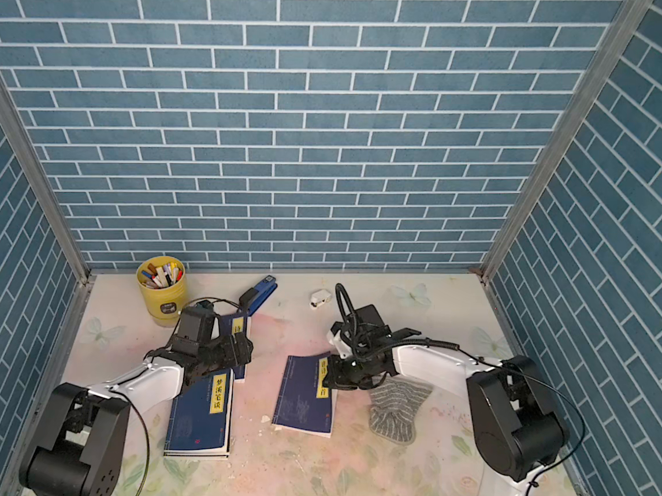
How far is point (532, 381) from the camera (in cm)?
53.5
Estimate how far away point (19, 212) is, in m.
0.963
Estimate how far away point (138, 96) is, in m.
0.888
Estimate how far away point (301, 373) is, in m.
1.011
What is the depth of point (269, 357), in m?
1.050
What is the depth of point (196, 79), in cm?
86.1
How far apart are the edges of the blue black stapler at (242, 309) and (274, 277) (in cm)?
13.6
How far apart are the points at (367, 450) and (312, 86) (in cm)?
76.7
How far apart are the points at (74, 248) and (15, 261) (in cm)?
23.0
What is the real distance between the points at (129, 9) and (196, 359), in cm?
64.3
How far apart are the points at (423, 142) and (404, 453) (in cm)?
69.1
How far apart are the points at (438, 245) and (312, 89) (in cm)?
58.3
